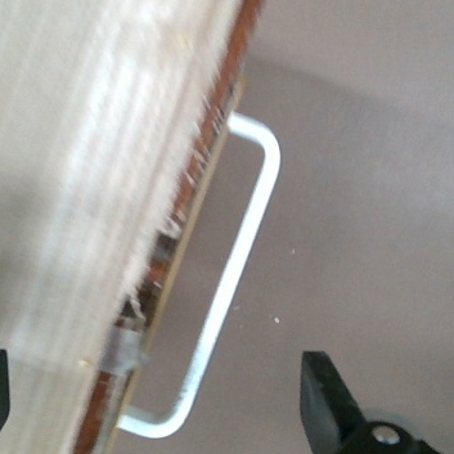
Calculate the end-effector-frame translation, excluding approach, that aligns the gripper with the drawer at (52, 170). Measure in cm. Return JSON. Use signs: + is right and up.
Answer: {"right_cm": -6.7, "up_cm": 6.2}
